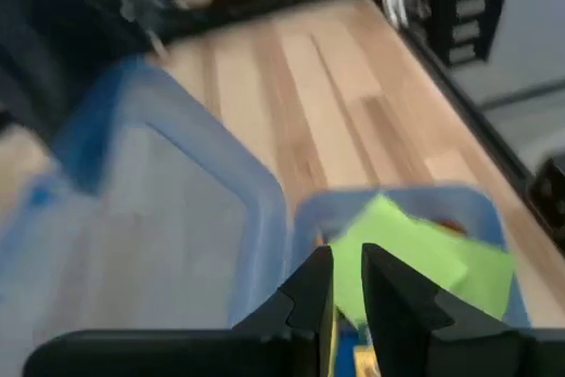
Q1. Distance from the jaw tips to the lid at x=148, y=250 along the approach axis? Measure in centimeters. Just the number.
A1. 16.3

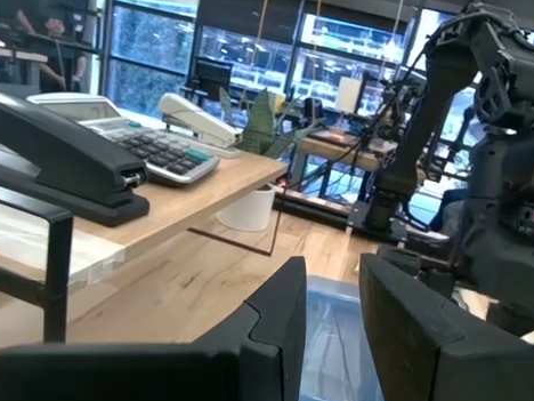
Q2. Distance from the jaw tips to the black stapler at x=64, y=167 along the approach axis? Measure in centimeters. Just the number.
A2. 11.5

